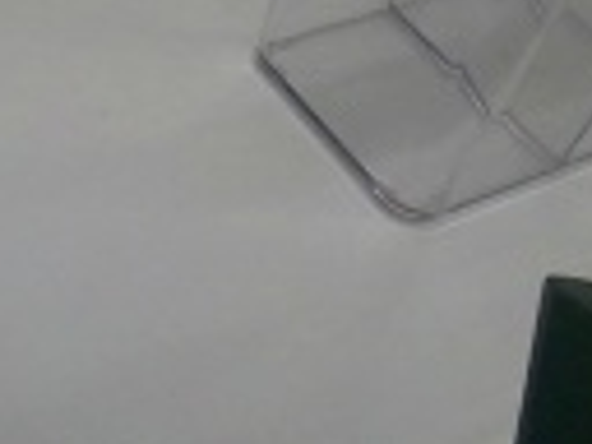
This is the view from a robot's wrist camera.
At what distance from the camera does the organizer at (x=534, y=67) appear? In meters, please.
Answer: The organizer at (x=534, y=67) sits about 0.188 meters away.
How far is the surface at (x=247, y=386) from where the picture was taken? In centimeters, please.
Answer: Maybe 17.5 centimeters.
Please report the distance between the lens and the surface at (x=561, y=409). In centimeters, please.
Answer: 10.6 centimeters or so.
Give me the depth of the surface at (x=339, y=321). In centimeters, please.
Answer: Depth: 19.0 centimeters.
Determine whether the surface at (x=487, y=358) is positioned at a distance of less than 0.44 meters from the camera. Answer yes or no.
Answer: yes
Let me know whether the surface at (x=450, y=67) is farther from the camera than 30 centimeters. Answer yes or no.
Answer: no
